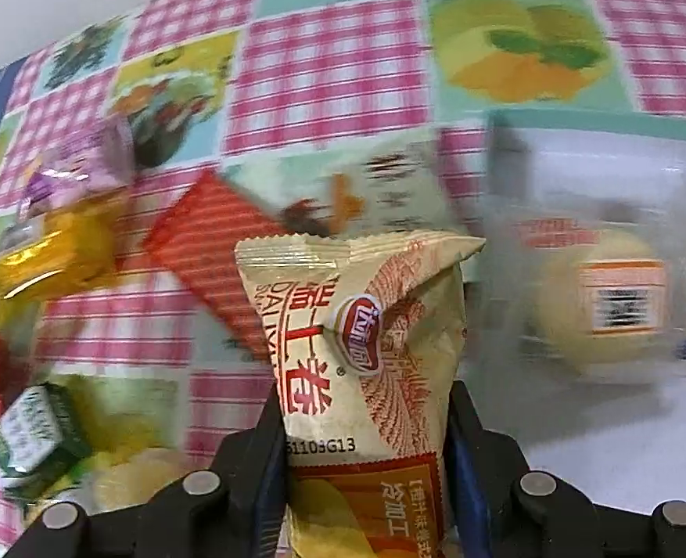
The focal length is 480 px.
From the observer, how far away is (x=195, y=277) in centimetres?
23.7

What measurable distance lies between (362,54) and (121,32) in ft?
0.803

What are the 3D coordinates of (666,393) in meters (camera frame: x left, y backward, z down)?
(-0.134, -0.164, 0.049)

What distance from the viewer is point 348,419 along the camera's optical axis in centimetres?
9.2

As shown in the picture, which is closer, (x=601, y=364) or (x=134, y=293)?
(x=601, y=364)

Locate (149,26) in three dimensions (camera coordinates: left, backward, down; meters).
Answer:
(0.169, -0.350, -0.215)

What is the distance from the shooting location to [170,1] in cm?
35.9

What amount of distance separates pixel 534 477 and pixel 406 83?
0.231 meters

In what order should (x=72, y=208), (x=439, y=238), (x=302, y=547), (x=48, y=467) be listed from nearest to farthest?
1. (x=302, y=547)
2. (x=439, y=238)
3. (x=48, y=467)
4. (x=72, y=208)

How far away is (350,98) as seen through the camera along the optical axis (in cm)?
26.2

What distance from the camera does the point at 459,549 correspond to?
86 mm

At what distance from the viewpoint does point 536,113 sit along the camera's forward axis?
0.663 feet

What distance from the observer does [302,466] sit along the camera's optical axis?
0.093m

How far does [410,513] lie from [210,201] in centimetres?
20.5

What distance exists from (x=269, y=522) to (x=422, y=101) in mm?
228

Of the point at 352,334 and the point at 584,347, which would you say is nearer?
the point at 352,334

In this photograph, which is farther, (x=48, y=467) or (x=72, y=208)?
(x=72, y=208)

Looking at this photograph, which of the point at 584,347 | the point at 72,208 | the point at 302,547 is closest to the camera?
the point at 302,547

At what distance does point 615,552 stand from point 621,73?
0.258 m

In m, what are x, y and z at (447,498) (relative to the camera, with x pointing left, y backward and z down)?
(-0.022, -0.092, 0.046)

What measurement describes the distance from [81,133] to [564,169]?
28.6 cm

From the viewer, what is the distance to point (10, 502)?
220 millimetres

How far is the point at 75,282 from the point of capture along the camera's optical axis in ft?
0.830
